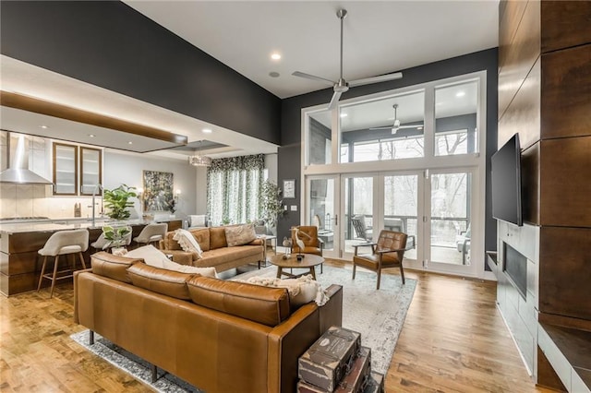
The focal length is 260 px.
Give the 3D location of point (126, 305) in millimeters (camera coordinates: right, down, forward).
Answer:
(-1326, 856, 2023)

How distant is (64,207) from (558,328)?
8979 millimetres

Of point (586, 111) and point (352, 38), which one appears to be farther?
point (352, 38)

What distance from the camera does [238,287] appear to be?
1.64m

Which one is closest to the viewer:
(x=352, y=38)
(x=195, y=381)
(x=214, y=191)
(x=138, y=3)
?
(x=195, y=381)

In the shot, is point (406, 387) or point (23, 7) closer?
point (406, 387)

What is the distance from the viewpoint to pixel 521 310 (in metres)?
2.34

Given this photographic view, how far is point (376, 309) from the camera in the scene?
323 cm

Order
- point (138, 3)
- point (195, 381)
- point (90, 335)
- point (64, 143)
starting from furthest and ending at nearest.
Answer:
point (64, 143) → point (138, 3) → point (90, 335) → point (195, 381)

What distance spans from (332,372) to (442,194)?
4485mm

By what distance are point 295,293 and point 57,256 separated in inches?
156

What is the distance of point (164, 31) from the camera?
12.7 ft

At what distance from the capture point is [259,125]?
6000 millimetres

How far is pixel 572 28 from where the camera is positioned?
1.86 metres

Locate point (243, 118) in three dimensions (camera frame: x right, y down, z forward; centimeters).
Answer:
(-111, -165, 548)

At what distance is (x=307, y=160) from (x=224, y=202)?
374 cm

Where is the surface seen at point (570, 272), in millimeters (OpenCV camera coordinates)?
(1960, 544, 1845)

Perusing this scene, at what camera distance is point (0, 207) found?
5492mm

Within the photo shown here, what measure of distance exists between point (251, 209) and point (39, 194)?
5.13 meters

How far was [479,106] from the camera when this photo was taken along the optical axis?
455 centimetres

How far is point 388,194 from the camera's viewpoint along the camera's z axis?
540 centimetres

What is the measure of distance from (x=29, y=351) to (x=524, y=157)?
4.75m

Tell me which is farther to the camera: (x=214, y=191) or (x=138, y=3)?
(x=214, y=191)
